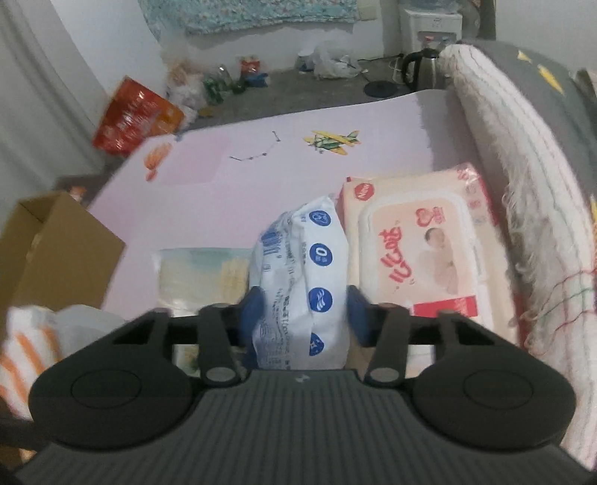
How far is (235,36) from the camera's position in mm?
1228

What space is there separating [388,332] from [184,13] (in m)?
1.661

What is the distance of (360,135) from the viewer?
0.310m

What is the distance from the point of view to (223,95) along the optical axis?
4.759 ft

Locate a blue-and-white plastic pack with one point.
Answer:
[302,261]

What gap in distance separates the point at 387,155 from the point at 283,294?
21.7cm

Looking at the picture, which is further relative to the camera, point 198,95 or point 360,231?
point 198,95

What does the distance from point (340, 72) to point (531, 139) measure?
1.357 meters

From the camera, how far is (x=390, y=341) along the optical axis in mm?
72

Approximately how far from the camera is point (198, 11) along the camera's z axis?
41.55 inches

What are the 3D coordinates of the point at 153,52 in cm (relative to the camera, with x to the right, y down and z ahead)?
(-84.9, -100.7, 117.0)

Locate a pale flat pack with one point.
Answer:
(202, 276)

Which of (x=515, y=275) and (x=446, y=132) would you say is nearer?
(x=515, y=275)

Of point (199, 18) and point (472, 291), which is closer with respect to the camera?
point (472, 291)

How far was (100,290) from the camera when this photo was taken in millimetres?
257

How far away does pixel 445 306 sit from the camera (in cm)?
13.3

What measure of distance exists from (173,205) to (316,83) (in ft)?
4.245

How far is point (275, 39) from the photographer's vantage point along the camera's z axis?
127.9cm

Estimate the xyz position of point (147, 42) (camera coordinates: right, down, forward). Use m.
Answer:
(-0.872, -1.049, 1.111)
